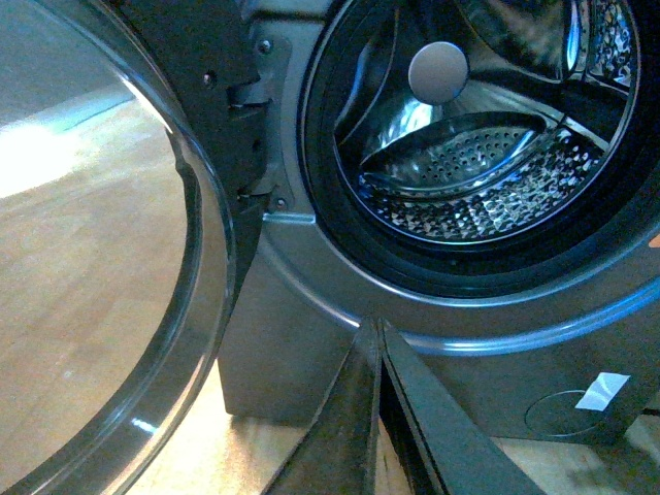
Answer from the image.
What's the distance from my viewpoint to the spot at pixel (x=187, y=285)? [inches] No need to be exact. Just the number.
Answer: 12
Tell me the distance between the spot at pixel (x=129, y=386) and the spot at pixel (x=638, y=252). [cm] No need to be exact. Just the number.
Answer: 50
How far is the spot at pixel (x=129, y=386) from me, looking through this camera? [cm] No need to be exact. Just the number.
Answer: 31
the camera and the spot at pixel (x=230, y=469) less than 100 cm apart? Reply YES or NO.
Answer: YES.
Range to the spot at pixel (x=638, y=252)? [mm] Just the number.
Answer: 425
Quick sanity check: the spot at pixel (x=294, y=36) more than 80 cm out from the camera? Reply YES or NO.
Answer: NO.
